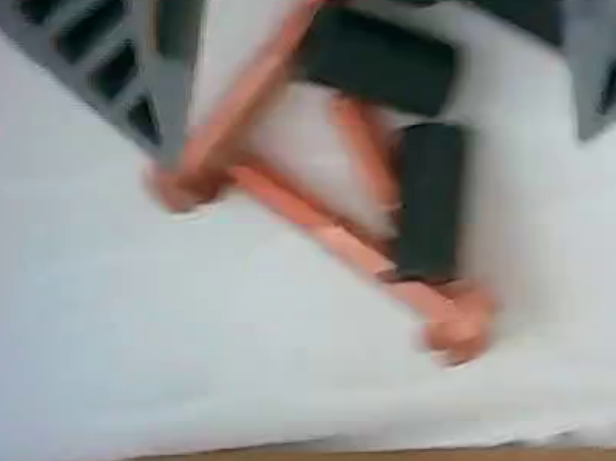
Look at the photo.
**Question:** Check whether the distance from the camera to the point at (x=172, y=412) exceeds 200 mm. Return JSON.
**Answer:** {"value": true}

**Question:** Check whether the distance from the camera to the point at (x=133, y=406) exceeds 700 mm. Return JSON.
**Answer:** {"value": false}

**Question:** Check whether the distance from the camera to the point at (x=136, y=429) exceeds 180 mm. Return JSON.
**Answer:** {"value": true}

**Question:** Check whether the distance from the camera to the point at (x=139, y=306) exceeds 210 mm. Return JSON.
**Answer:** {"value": true}

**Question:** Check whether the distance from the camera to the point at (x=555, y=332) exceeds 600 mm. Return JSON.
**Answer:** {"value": false}

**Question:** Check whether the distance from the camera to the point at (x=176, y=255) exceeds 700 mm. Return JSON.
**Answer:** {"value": false}

